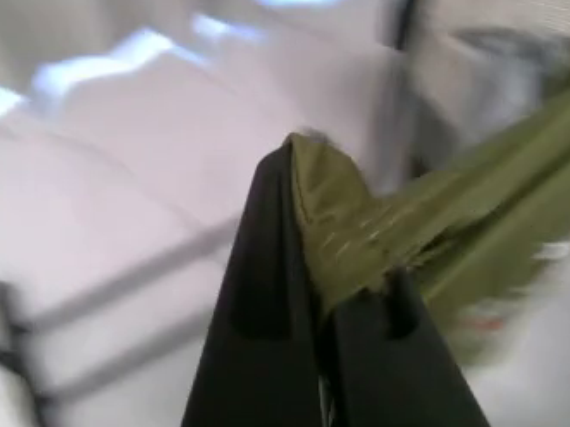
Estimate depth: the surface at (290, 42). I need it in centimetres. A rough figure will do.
Roughly 140 cm.
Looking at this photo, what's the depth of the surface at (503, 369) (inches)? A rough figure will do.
It's roughly 39 in from the lens.
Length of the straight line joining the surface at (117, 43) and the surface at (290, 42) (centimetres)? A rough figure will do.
I'd say 43 cm.
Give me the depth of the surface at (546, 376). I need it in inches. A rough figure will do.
The depth is 39 in.
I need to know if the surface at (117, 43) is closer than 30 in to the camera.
nope
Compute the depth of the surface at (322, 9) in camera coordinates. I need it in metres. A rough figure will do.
Roughly 1.47 m.
